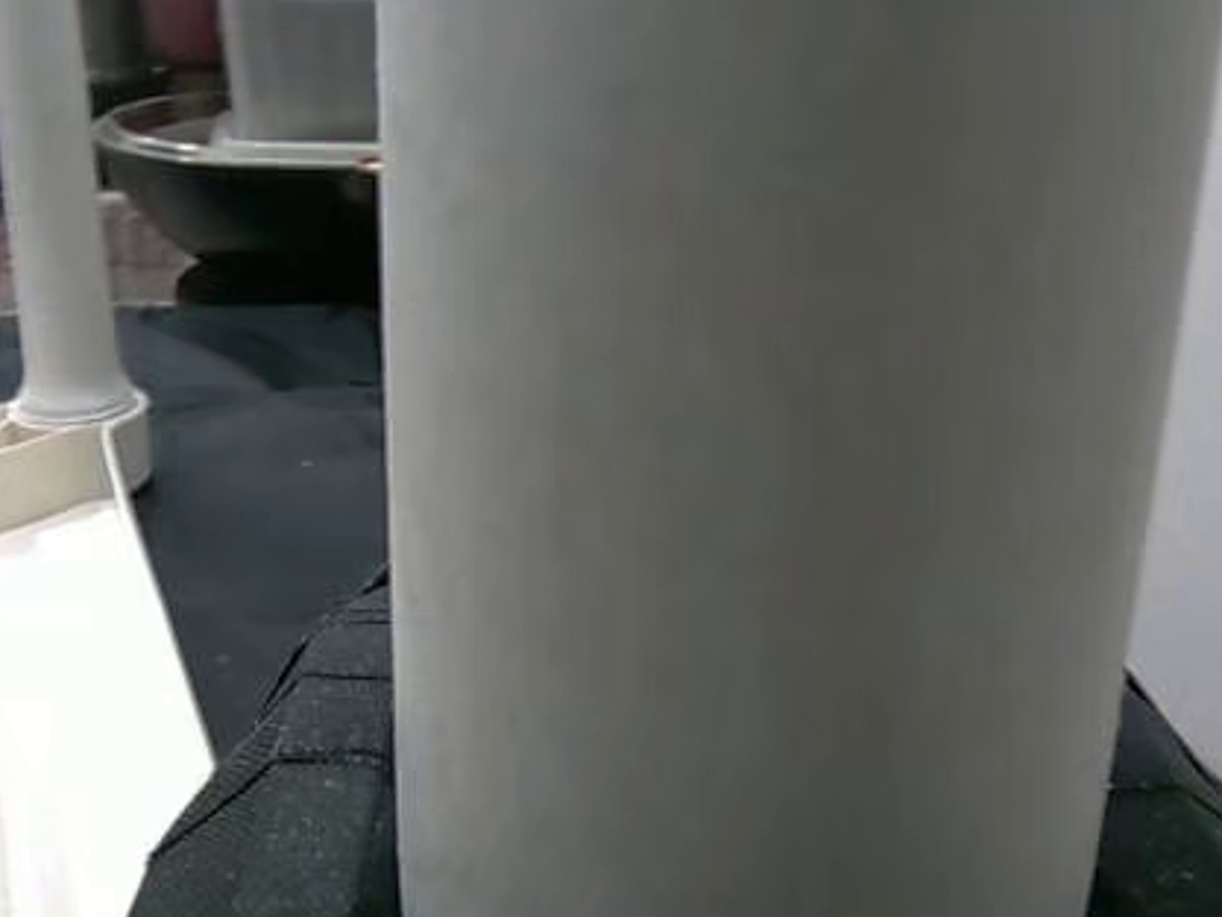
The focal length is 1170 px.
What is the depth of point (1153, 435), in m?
0.061
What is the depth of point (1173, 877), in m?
0.062
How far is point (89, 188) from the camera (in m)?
0.455
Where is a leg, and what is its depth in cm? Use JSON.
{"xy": [795, 437], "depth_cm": 5.4}
